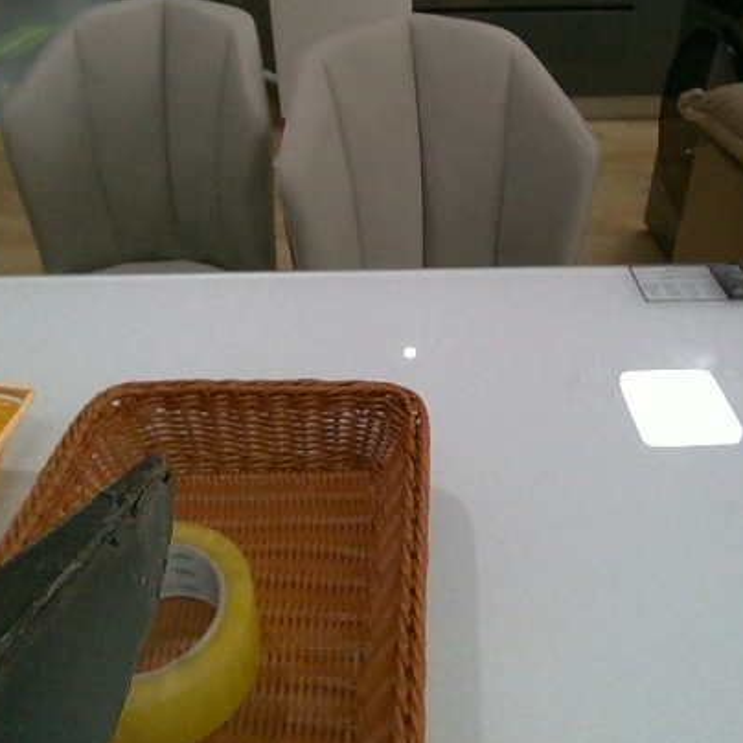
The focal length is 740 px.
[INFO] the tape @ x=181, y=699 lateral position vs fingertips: Left by 4.8 in.
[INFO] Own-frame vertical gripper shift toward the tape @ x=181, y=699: Down.
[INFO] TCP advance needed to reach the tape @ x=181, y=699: 5.4 in.
